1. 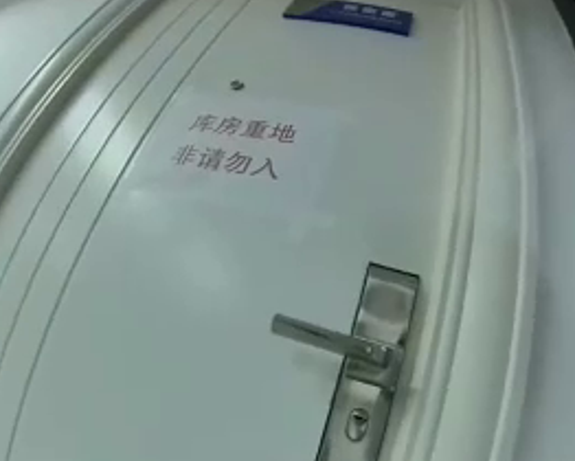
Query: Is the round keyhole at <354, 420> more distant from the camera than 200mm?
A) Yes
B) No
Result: A) Yes
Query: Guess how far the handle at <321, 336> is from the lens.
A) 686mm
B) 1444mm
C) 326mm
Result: C) 326mm
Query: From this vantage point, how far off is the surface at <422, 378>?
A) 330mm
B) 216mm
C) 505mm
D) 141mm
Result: A) 330mm
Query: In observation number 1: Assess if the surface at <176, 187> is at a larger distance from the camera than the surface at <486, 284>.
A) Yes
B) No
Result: A) Yes
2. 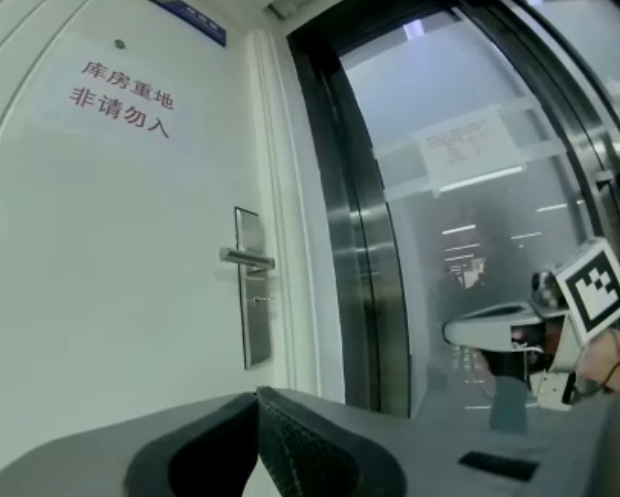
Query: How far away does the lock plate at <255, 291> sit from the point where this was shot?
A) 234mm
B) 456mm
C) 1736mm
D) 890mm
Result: B) 456mm
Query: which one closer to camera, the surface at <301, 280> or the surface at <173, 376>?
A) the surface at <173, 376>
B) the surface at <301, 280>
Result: A) the surface at <173, 376>
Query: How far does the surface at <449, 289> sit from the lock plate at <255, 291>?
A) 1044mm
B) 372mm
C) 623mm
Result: C) 623mm
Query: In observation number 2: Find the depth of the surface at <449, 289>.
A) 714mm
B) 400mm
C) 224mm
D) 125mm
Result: A) 714mm
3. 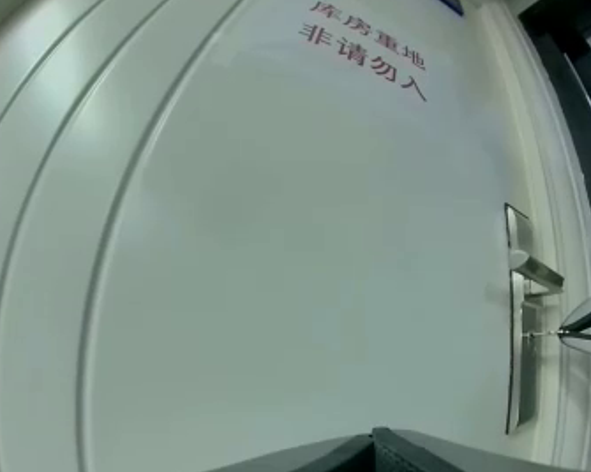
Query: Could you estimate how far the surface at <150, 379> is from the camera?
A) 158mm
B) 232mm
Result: A) 158mm
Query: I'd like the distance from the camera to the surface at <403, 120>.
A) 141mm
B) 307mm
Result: B) 307mm
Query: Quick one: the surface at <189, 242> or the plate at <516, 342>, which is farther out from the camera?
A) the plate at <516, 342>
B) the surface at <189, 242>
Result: A) the plate at <516, 342>
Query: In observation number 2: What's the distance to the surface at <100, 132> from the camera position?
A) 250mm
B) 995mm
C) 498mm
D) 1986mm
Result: A) 250mm
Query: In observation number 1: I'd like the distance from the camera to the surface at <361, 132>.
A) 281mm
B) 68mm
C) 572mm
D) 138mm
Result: C) 572mm
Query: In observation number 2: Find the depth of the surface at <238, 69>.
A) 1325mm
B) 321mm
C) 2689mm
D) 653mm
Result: D) 653mm
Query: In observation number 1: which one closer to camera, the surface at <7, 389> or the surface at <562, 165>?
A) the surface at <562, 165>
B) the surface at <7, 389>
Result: B) the surface at <7, 389>
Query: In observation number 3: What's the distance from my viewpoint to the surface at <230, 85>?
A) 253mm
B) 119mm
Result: A) 253mm
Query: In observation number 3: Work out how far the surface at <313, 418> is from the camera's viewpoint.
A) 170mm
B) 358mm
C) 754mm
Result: A) 170mm
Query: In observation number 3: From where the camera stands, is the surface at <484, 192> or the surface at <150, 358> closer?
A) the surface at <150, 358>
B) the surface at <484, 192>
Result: A) the surface at <150, 358>
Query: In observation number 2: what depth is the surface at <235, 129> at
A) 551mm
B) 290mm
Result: A) 551mm
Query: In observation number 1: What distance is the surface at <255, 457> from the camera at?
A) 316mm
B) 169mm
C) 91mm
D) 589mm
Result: A) 316mm
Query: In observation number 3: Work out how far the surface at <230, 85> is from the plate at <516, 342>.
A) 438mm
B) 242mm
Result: A) 438mm
